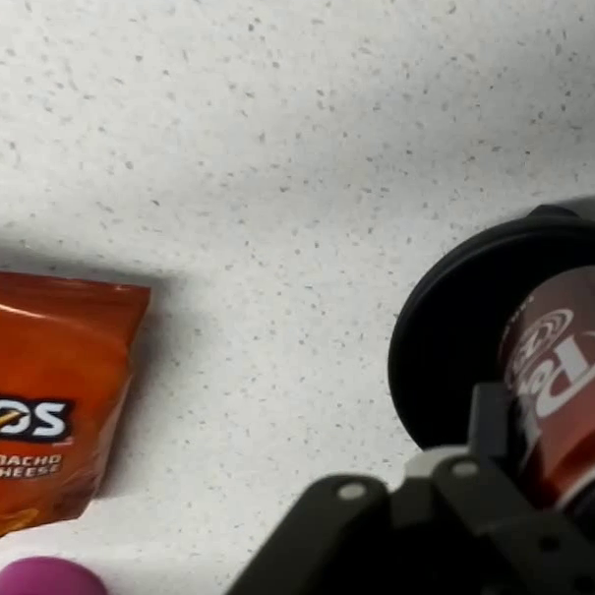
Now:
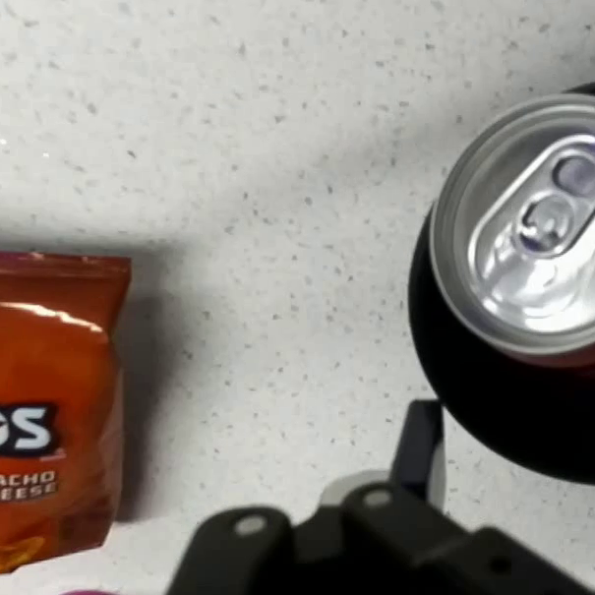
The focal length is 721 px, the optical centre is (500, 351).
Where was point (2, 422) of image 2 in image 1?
[26, 413]
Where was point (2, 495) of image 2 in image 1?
[14, 472]
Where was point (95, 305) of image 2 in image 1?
[120, 324]
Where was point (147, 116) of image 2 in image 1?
[174, 176]
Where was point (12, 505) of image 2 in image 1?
[20, 482]
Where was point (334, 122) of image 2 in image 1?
[327, 197]
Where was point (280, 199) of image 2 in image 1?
[275, 249]
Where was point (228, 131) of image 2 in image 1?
[240, 194]
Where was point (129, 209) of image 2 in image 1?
[145, 245]
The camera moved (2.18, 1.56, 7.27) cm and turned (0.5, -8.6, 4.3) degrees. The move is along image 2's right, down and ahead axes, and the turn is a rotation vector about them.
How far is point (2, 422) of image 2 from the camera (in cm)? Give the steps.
Match in image 1: (26, 413)
Lens distortion: small
Corrected for the turn = (26, 413) rotated by (-0.5, 8.6, -4.3) degrees = (173, 443)
Shift in x = 173 - 2 = 171 px
Pixels from centre = 173 - 500 = -327 px
Depth = (focal length · move right - pixels from centre · move ahead) / shift = (721 · 2.18 - (-327) · 7.27) / 171 = (1571.78 - (-2377.29)) / 171 = 3949.07 / 171 = 23.1 cm
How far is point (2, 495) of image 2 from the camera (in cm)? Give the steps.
Match in image 1: (14, 472)
Lens distortion: small
Corrected for the turn = (14, 472) rotated by (-0.5, 8.6, -4.3) degrees = (167, 498)
Shift in x = 167 - 2 = 165 px
Pixels from centre = 167 - 500 = -333 px
Depth = (focal length · move right - pixels from centre · move ahead) / shift = (721 · 2.18 - (-333) · 7.27) / 165 = (1571.78 - (-2420.91)) / 165 = 3992.69 / 165 = 24.2 cm
